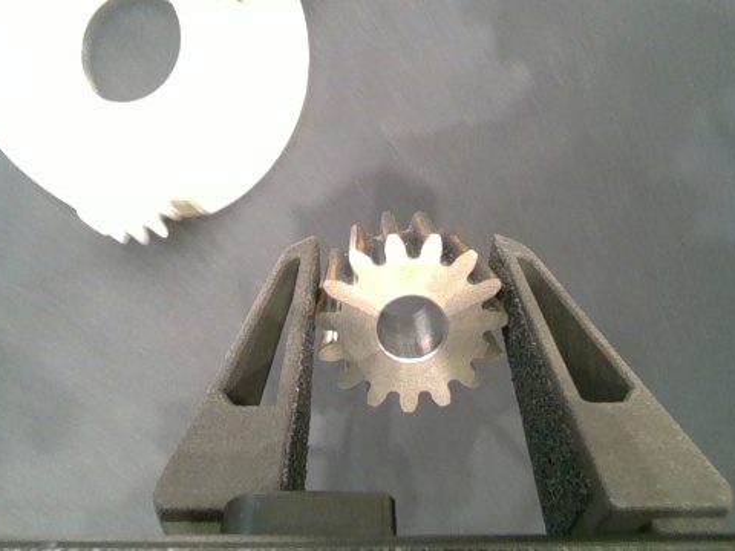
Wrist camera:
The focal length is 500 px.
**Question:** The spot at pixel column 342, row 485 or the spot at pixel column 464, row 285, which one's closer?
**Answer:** spot at pixel column 464, row 285

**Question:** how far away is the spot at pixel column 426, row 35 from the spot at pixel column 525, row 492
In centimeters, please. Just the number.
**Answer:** 20.4

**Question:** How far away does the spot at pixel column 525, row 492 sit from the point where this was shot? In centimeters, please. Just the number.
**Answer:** 22.8

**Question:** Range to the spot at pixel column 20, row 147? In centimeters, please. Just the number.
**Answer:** 20.5

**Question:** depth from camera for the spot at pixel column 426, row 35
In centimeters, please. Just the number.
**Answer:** 20.3

